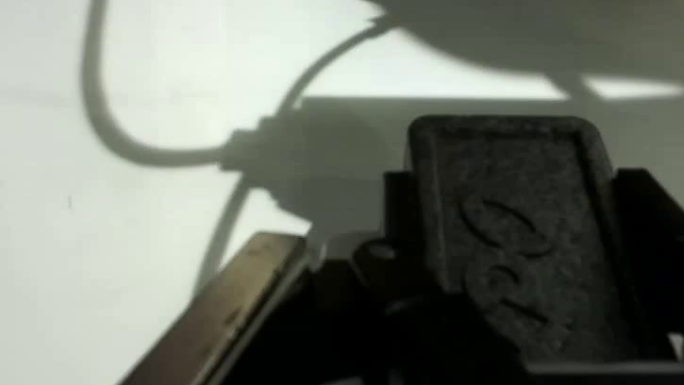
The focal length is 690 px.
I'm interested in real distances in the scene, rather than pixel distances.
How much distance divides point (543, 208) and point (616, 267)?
20 millimetres

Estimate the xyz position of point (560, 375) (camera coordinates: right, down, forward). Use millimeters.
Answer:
(30, 25, 96)

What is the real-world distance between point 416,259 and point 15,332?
136mm

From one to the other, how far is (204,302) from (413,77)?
252 millimetres

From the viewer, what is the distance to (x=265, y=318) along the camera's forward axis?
0.349ft

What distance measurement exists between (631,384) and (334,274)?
0.05 m

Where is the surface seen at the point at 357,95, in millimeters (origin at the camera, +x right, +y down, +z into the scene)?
(7, -46, 324)

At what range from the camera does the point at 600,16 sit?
0.44 metres

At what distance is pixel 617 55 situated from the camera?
1.300 feet

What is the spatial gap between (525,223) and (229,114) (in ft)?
0.58

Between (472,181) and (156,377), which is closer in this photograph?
(156,377)

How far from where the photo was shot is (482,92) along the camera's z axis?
344mm

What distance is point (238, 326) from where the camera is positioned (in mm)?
104

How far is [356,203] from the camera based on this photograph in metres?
0.27

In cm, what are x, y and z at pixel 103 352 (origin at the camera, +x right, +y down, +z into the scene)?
(-6.6, 4.4, 20.2)

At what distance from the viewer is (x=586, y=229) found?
0.486ft

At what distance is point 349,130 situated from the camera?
30.2 centimetres

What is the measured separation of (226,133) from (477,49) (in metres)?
0.16

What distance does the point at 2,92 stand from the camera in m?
0.30
